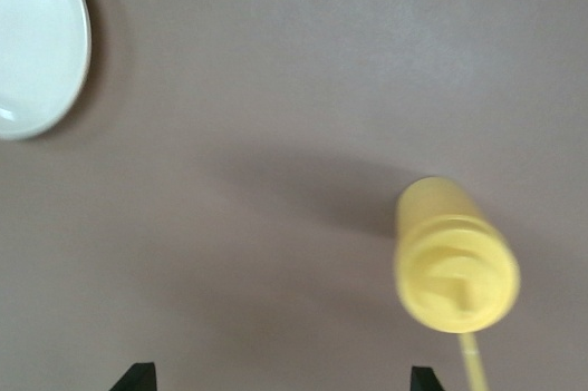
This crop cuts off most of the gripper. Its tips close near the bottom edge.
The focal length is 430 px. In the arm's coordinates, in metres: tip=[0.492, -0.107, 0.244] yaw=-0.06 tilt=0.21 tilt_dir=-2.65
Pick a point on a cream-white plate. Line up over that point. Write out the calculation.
Cream-white plate: at (21, 12)
Spot straight below the gripper: (349, 221)
Offset right in the image ≈ -0.311 m
Offset up in the image ≈ 0.199 m
Image right, in the arm's axes = (cos(yaw), sin(yaw)) = (cos(-0.06), sin(-0.06)) = (0.998, -0.060)
Image up, in the arm's axes = (-sin(yaw), cos(yaw)) = (0.060, 0.998)
Move = offset right * image right + offset up * image up = -0.311 * (0.998, -0.060) + 0.199 * (0.060, 0.998) = (-0.298, 0.217) m
Target = tip + move = (0.492, -0.107) + (-0.298, 0.217) = (0.194, 0.110) m
Length of the move = sqrt((-0.298)^2 + 0.217^2) = 0.369 m
Lined up before the move (within 0.02 m)? 0.369 >= 0.02, so no
